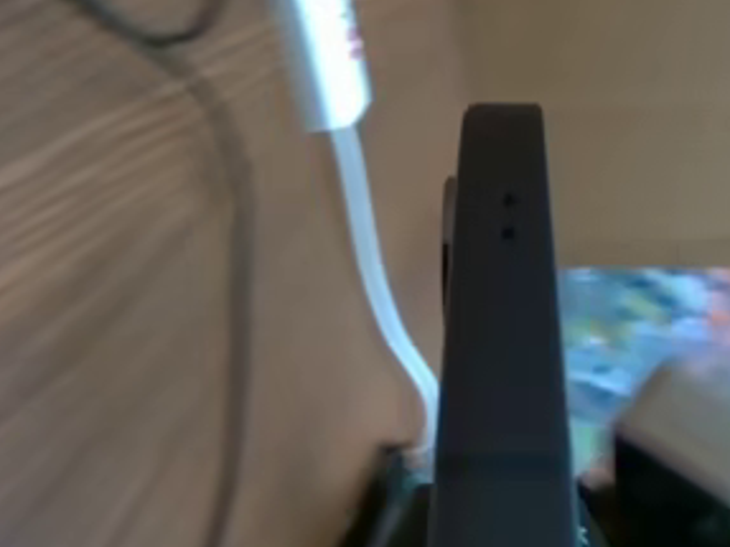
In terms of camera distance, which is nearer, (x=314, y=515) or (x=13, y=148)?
(x=13, y=148)

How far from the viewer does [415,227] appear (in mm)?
786

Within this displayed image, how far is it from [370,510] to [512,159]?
61.3cm

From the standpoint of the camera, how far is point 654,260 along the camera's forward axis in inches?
38.22

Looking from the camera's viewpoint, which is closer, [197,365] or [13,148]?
[13,148]

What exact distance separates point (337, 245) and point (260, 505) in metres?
0.195

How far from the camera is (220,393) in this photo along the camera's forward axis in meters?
0.496

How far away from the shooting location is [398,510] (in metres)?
0.683

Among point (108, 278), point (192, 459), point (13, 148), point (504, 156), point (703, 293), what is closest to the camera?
point (504, 156)

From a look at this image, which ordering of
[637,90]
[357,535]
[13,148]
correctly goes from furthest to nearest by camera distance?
[637,90]
[357,535]
[13,148]

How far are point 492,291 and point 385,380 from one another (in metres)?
0.631

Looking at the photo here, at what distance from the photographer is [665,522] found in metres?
0.222

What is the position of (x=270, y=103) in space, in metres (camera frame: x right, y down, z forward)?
(-0.058, -0.109, 0.543)

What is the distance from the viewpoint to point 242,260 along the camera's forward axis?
516 millimetres

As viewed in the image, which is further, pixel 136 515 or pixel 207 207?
pixel 207 207

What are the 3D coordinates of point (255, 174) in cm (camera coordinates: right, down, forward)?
(-6.5, -6.2, 52.7)

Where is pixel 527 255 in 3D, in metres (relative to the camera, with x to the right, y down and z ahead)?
(0.019, -0.002, 0.094)

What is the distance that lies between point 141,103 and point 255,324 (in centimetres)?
15.8

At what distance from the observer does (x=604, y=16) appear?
2.767 feet

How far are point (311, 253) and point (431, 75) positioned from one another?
1.030ft

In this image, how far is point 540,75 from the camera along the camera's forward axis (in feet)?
2.957

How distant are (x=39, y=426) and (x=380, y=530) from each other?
359mm

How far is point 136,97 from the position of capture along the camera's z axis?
1.400 feet
